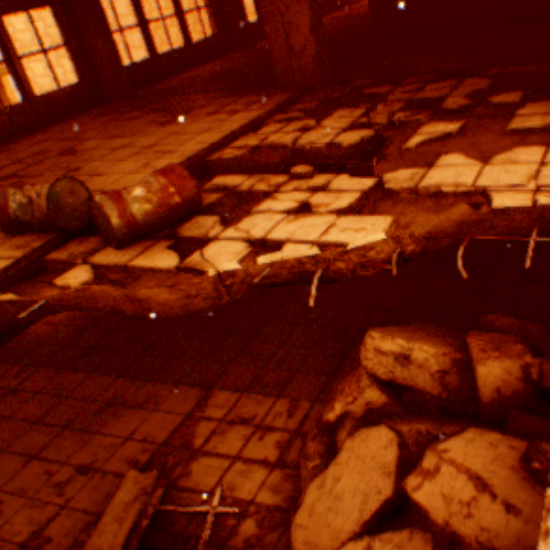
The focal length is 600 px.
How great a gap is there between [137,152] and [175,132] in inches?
36.8

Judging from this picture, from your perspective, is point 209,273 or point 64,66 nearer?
point 209,273

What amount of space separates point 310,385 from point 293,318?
6.15 ft

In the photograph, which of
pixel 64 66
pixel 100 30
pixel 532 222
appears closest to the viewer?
pixel 532 222

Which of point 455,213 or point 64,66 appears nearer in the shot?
point 455,213

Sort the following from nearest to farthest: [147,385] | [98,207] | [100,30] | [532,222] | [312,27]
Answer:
[532,222]
[98,207]
[147,385]
[312,27]
[100,30]

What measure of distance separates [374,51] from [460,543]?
10.8 meters

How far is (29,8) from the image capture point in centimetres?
1205

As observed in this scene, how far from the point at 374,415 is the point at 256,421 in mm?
2177

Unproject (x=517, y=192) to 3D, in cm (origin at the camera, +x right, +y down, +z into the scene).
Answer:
(220, -74, 515)

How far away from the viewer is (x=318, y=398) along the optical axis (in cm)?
794

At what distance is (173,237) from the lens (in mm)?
6245

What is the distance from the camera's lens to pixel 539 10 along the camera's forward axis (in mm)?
12733

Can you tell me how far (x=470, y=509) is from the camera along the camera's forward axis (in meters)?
4.59

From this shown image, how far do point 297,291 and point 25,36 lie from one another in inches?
2364

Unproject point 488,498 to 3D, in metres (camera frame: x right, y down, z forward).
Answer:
(1.73, 1.80, 4.54)

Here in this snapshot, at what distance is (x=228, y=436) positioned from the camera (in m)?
7.78

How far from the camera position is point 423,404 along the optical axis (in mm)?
6081

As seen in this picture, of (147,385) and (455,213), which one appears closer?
(455,213)

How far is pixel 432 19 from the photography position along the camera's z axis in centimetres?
1401

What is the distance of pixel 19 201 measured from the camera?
6.61 meters

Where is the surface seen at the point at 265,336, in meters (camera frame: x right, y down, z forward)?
(-0.08, 0.99, 9.63)

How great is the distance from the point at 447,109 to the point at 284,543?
5774mm
